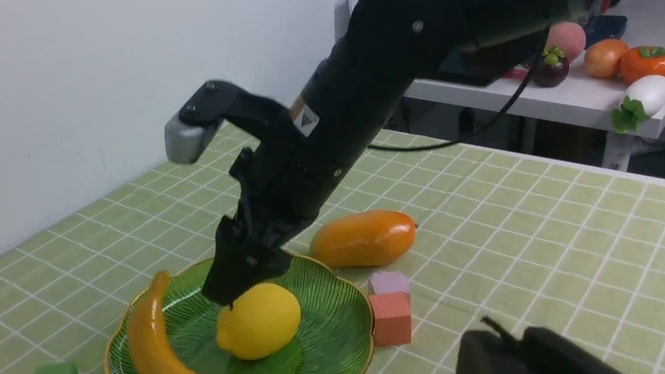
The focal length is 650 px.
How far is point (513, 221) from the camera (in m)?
0.72
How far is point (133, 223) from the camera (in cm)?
80.0
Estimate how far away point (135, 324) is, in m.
0.57
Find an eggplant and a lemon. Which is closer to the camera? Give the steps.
Eggplant: pixel (551, 72), depth: about 97.4 cm
Lemon: pixel (257, 326), depth: about 56.0 cm
Comparison: 56.0 < 97.4
Closer: lemon
